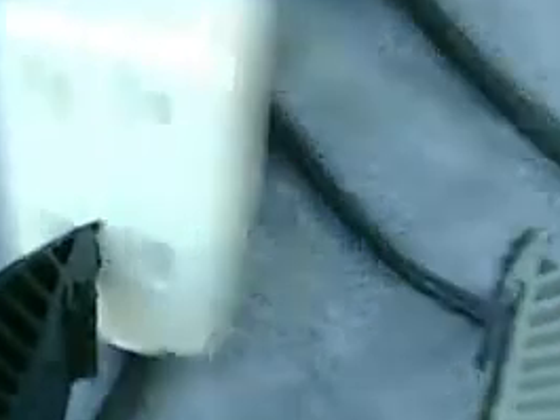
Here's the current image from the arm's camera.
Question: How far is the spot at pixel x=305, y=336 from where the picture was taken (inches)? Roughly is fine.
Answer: The camera is 6 in from the spot at pixel x=305, y=336.

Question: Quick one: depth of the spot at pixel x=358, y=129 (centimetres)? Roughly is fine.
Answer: Maybe 14 cm.

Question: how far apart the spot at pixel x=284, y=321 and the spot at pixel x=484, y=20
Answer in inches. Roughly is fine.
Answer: Approximately 2 in.

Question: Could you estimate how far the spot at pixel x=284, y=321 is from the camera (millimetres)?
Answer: I'd say 159 mm.

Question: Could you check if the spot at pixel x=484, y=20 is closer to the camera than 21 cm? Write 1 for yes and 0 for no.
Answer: 1

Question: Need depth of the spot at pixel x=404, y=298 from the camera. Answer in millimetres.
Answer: About 161 mm from the camera.

